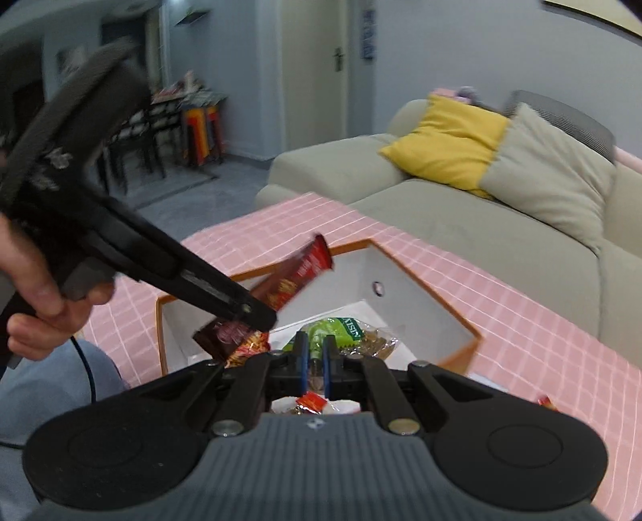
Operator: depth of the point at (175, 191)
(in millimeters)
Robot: 2036
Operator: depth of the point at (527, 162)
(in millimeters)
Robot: 696
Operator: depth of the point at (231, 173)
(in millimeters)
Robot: 2285
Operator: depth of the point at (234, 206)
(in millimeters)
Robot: 1754
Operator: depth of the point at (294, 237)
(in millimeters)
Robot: 629
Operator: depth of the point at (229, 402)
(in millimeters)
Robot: 65
